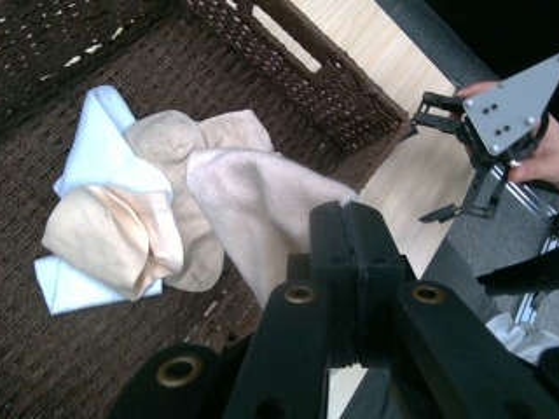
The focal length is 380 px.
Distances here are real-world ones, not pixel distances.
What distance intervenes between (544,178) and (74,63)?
0.462 metres

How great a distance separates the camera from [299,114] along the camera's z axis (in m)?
0.420

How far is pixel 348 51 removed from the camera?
462 mm

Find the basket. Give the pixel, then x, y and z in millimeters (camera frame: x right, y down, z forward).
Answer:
(6,70), at (-204, -104, 298)

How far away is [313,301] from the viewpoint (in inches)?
2.76

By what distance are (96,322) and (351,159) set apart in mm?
272

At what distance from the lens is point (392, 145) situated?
31.5cm

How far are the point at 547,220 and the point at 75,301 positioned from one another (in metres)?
1.672

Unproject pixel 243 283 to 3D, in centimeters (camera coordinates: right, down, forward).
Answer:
(-3.2, 6.9, 35.4)

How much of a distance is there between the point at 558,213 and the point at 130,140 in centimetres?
165.4

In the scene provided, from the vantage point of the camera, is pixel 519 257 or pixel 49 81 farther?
pixel 519 257

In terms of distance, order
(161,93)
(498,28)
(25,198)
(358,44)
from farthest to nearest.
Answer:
(498,28)
(358,44)
(161,93)
(25,198)

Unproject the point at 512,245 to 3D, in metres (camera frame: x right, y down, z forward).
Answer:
(0.876, 0.135, 1.357)

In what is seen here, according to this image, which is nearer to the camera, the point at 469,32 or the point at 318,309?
the point at 318,309

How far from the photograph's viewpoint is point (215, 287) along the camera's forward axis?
36.1cm

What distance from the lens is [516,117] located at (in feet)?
1.000

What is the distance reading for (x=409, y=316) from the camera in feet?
0.215

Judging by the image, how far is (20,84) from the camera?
32.2cm
